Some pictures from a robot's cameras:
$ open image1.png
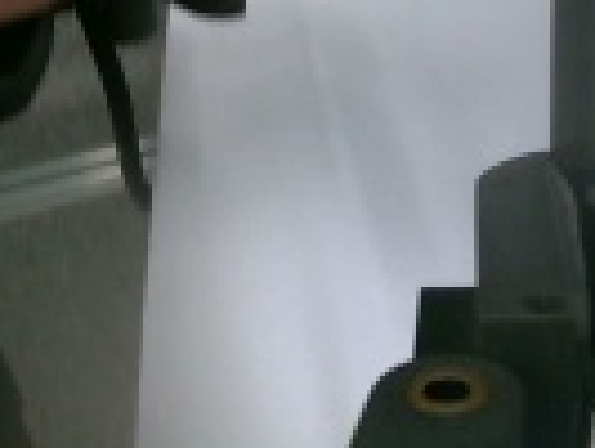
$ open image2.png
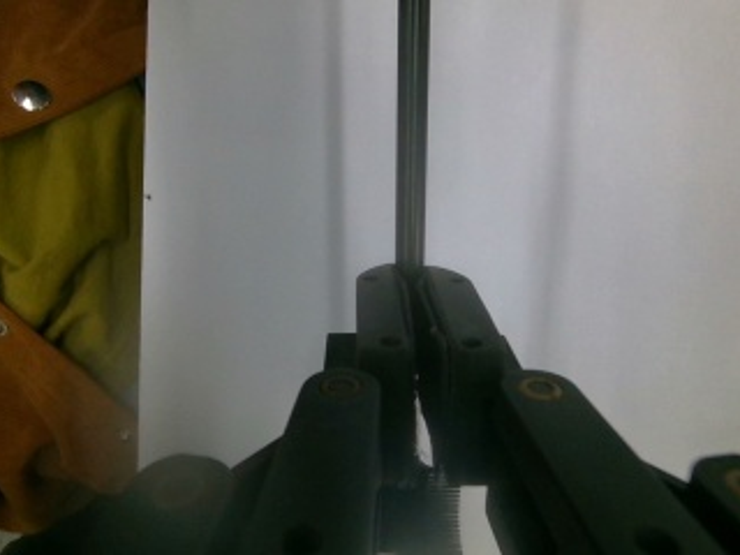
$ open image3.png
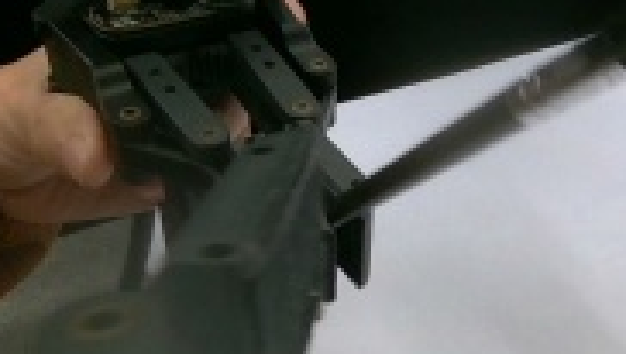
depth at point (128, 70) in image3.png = 22 centimeters
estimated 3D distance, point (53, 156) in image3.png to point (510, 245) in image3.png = 22 centimeters
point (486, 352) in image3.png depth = 32 centimeters
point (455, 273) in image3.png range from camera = 37 centimeters
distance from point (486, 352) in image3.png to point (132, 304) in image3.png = 26 centimeters
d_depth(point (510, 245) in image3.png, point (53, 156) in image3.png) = 12 centimeters
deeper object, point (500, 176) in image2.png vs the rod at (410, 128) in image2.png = Point (500, 176) in image2.png
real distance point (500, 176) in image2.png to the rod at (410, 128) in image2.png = 10 centimeters
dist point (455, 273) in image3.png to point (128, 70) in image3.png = 21 centimeters
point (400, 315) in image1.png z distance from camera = 32 centimeters
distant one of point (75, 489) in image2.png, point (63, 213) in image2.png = Point (75, 489) in image2.png
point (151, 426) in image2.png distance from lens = 20 centimeters
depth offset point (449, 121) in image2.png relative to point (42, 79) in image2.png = -5 centimeters
